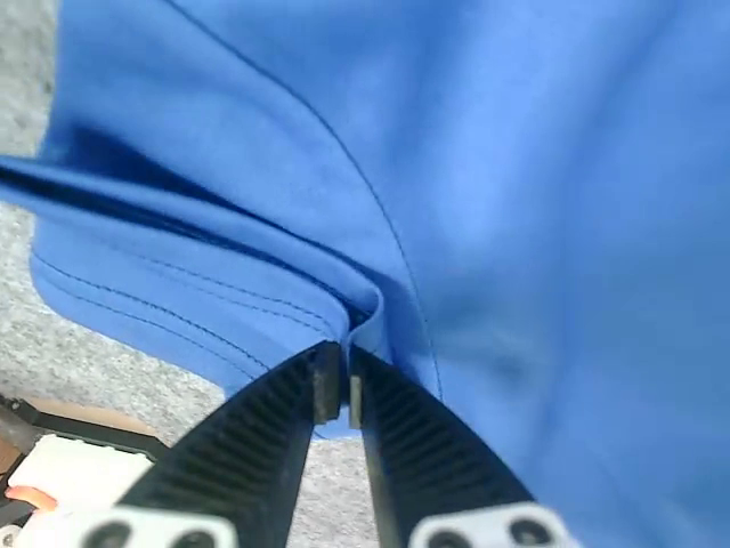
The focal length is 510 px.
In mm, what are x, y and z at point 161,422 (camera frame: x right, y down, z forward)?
(-87, 60, 209)

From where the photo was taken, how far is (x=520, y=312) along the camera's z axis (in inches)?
4.99

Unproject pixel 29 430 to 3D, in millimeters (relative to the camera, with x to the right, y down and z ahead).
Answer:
(-162, 73, 240)

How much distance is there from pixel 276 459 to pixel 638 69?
0.295ft

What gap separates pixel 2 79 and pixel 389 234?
9.4 cm

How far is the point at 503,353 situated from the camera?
137mm

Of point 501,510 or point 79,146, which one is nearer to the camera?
point 501,510

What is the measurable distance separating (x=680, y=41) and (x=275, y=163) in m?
0.076

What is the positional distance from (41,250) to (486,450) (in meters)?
0.119

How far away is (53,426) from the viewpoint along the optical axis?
23.4 cm

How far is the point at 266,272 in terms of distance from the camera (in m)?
0.125

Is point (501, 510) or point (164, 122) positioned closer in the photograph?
point (501, 510)

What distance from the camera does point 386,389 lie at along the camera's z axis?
0.370 ft

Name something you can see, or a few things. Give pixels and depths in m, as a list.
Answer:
- blue cotton shirt [513,228]: 0.110 m

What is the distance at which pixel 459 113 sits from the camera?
9.4 centimetres

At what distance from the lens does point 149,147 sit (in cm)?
11.0

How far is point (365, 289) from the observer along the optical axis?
0.124 metres
